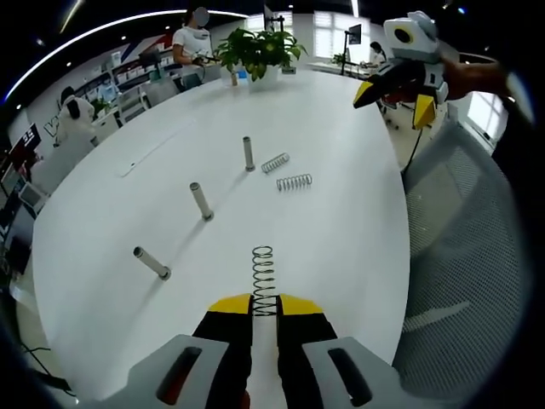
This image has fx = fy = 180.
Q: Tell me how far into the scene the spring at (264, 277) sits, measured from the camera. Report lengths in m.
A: Depth: 0.181 meters.
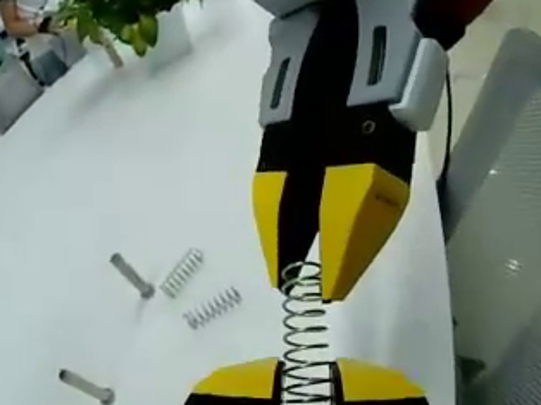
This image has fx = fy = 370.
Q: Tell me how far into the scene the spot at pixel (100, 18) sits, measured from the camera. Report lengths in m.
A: Depth: 0.631 meters.
